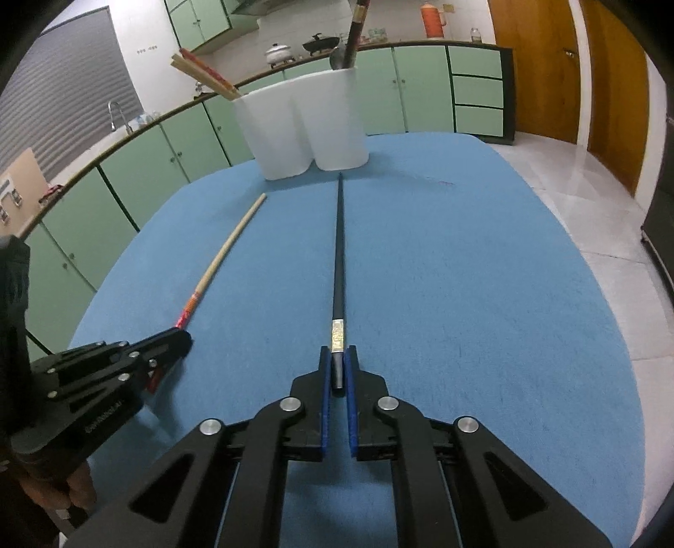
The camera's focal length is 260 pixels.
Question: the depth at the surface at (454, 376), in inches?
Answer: I'd estimate 4.3 in.

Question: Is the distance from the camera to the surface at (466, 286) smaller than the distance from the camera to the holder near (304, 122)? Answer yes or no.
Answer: Yes.

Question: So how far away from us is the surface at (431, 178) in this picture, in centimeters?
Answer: Somewhere near 23.6 cm.

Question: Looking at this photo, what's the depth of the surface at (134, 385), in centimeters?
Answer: Close to 9.2 cm.

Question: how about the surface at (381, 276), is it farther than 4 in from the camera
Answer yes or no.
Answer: Yes.

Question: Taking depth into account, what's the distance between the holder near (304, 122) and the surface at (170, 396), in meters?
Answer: 0.295 m

